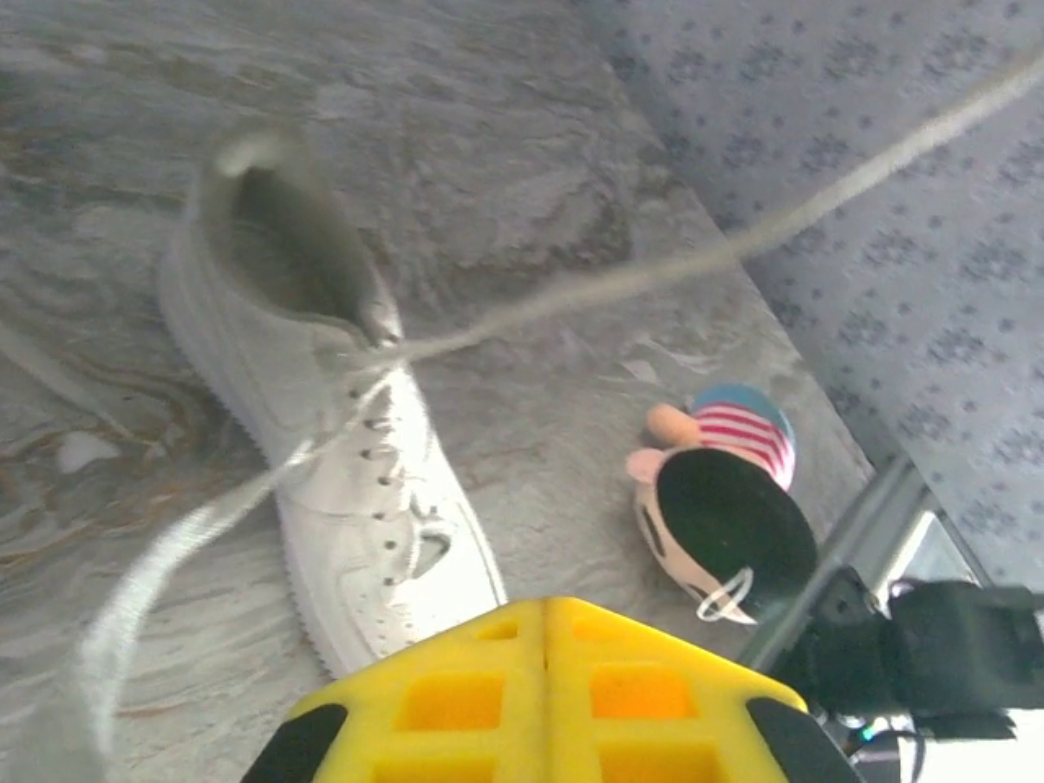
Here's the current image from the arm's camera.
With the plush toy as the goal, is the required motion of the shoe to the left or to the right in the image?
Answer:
right
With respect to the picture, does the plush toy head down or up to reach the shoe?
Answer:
up
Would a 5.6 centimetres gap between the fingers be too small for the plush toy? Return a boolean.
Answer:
True
